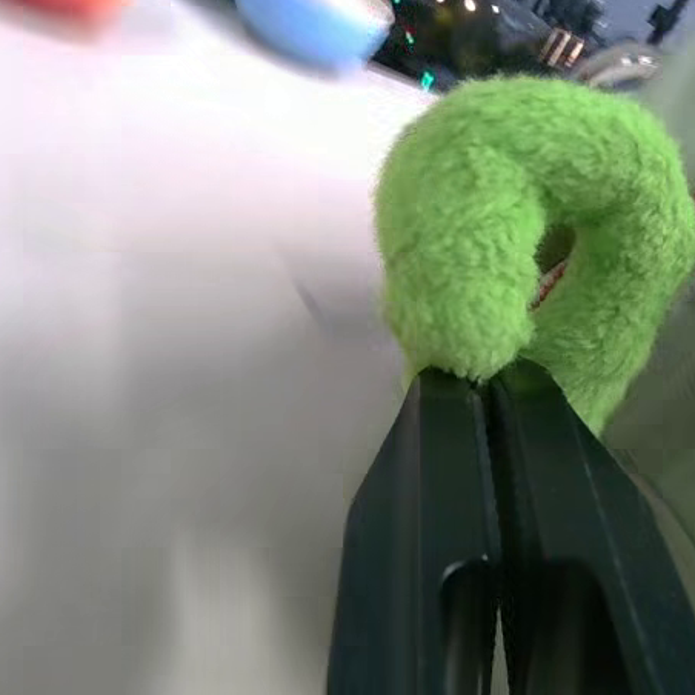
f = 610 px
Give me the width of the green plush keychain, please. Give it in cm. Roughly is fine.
5 centimetres

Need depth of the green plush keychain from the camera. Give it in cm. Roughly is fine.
8 centimetres

